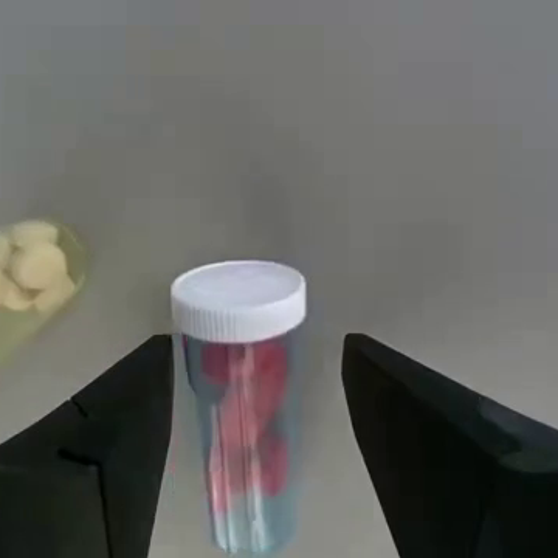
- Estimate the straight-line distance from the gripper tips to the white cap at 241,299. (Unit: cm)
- 2.0 cm
